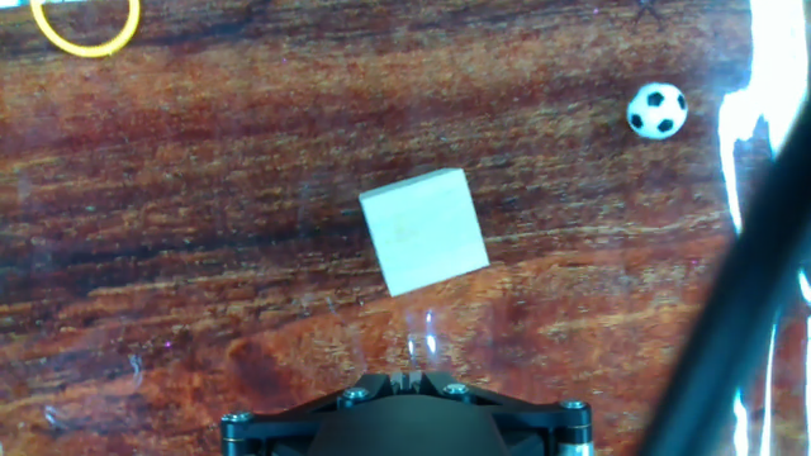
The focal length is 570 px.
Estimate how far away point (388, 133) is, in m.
0.38
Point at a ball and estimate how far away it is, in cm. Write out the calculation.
Pixel: (657, 107)
Opposite edges: (637, 95), (679, 127)
Size in the image = √((679 − 637)² + (127 − 95)²) = 53 px
Real size ≈ 3.4 cm
Depth = focal length × real size ÷ size in the image = 570 × 3.4 ÷ 53 = 36.6 cm
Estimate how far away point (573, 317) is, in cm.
41.1
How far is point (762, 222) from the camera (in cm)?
41.9
